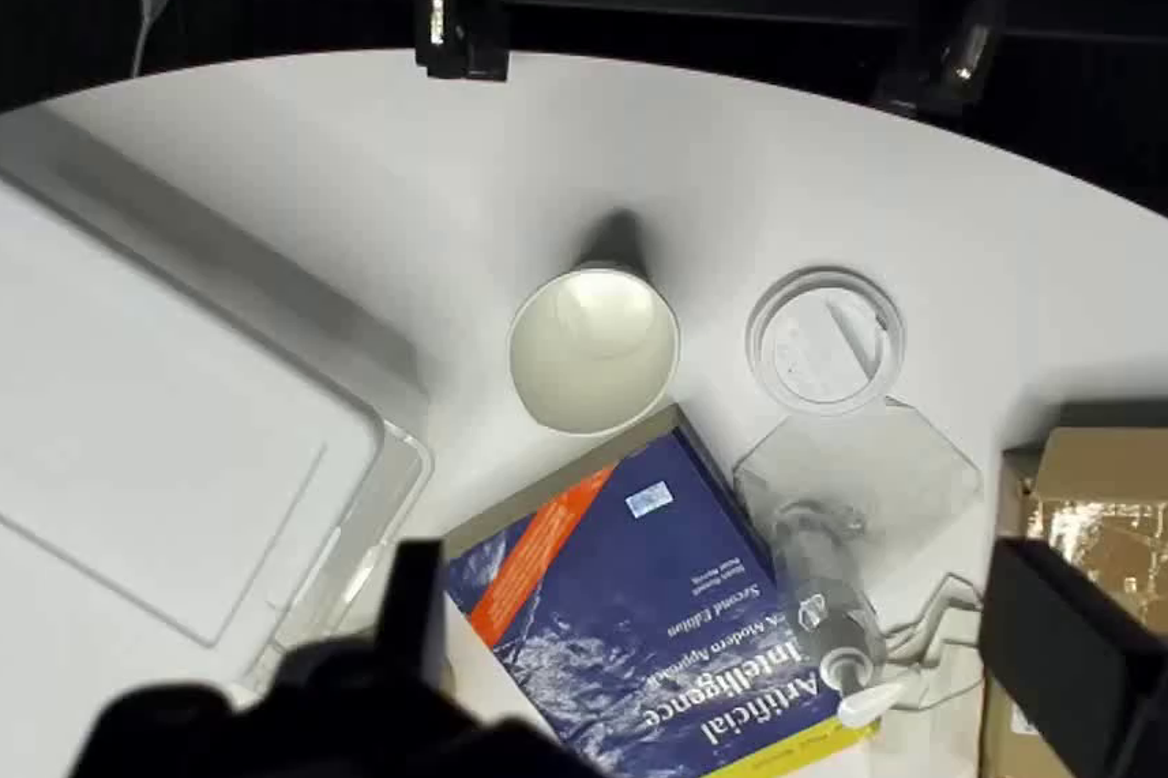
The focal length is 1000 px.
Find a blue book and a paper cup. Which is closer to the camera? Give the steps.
Blue book: pixel (615, 593), depth ≈ 60.2 cm
Paper cup: pixel (597, 324), depth ≈ 54.1 cm
Comparison: 54.1 < 60.2
Closer: paper cup
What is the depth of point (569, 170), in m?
0.576
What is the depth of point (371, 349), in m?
0.622
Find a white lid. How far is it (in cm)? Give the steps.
Pixel: (826, 324)
Endpoints: (747, 341), (902, 341)
Size in the image = 902 - 747 = 155 px
True size ≈ 9.0 cm
Distance = focal length · true size / size in the image = 1000 · 9.0 / 155 = 58.1 cm
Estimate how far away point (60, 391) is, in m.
0.538
